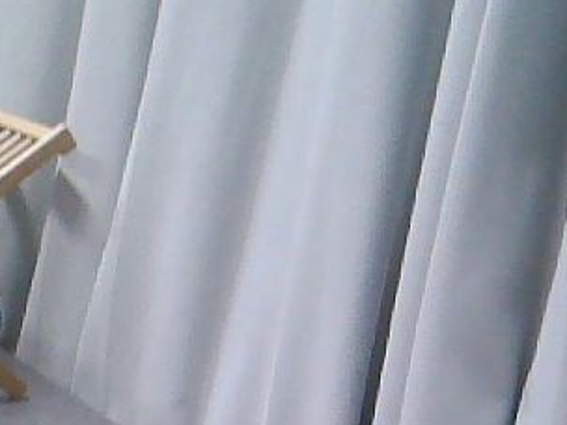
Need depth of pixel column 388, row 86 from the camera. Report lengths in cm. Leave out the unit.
69.9
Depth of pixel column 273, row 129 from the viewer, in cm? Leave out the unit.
83.0
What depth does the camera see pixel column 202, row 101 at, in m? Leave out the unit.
0.832
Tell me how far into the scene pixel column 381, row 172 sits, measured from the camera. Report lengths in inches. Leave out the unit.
27.8
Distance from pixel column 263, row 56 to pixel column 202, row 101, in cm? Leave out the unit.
6.9
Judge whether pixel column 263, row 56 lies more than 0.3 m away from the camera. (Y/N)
Y
